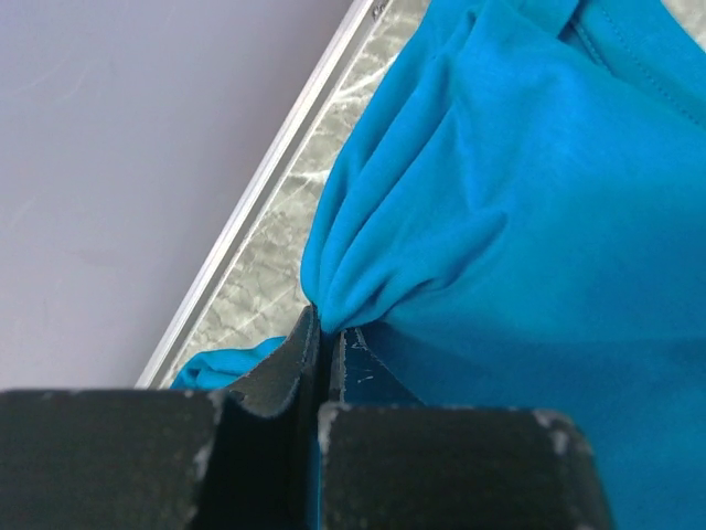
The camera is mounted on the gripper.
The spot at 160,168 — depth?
8.4 inches.
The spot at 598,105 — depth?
4.9 inches.
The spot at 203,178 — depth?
9.3 inches.
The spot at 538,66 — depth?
5.2 inches.
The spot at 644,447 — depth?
4.5 inches.
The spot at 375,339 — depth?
5.8 inches.
